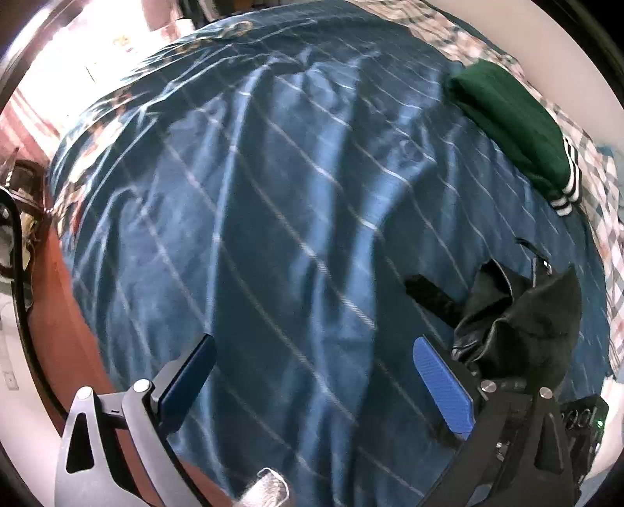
Query: the depth at the point at (303, 350)? In cm, please.
Result: 18.5 cm
Query: Tell which is farther away: the point at (181, 116) or the point at (414, 433).
Result: the point at (181, 116)
Query: Tell me the distance between the camera and the point at (450, 212). In cm, please.
Result: 22.4 cm
